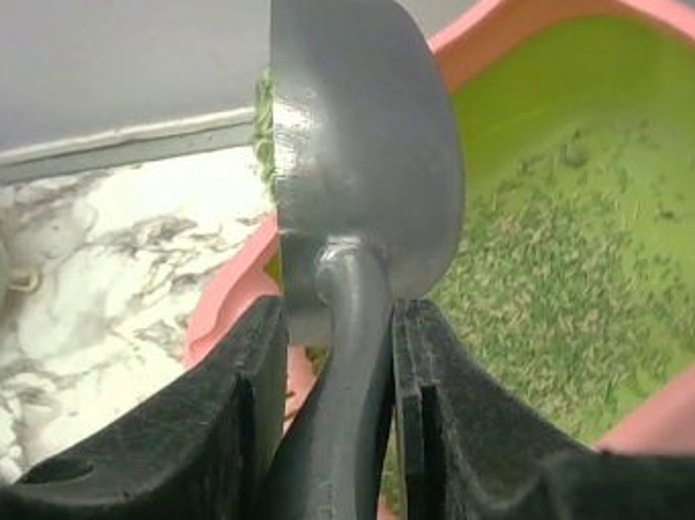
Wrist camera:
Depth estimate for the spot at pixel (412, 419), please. 102 mm.
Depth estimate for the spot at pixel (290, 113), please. 153 mm.
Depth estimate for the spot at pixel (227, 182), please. 674 mm.
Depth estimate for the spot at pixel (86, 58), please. 675 mm.
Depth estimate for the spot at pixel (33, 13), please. 625 mm.
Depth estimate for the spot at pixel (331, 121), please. 155 mm.
